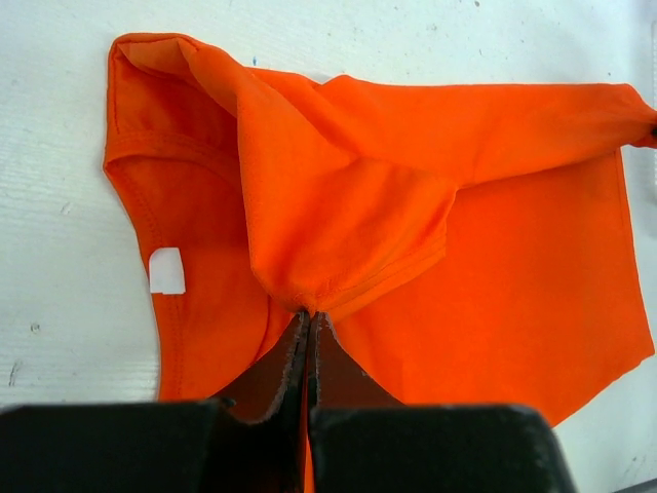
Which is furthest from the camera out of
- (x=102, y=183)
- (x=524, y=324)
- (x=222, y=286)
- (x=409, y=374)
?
(x=524, y=324)

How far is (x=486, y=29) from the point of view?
1.251 feet

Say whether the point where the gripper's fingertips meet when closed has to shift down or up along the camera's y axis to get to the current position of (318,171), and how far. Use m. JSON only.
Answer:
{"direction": "up", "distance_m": 0.067}

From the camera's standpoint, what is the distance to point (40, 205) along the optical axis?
200 mm

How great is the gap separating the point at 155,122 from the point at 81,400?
15.4 cm

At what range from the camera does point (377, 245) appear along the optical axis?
20.1cm

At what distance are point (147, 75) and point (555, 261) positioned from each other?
0.407m

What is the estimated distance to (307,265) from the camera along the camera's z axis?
17.7 cm

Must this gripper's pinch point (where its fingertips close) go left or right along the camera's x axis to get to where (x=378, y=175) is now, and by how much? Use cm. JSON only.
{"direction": "right", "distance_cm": 3.4}

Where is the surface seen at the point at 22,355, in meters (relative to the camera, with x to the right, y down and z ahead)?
(-0.154, 0.052, 0.194)

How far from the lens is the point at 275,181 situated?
18.5 centimetres

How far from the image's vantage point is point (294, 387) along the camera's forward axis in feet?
0.268

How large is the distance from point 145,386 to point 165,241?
0.082 metres

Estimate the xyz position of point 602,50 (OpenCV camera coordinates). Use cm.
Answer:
(33.3, -24.8, 49.3)

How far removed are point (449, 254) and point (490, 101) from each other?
0.141m

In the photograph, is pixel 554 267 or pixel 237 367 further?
pixel 554 267

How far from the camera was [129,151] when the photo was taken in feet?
0.697

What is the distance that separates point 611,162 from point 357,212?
0.431m

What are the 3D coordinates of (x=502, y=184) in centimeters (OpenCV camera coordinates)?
(15.9, -6.2, 37.9)

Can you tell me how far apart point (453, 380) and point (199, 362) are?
0.695 feet

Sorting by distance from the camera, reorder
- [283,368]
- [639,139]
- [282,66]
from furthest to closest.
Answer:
[639,139] > [282,66] > [283,368]

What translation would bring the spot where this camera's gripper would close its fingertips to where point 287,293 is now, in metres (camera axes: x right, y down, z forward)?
(-0.011, -0.007, 0.012)

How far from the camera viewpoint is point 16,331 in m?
0.194

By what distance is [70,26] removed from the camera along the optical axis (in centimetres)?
21.0

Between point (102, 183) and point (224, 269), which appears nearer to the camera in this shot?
point (102, 183)

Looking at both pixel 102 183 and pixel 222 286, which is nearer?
pixel 102 183

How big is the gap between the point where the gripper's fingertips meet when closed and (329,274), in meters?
0.032
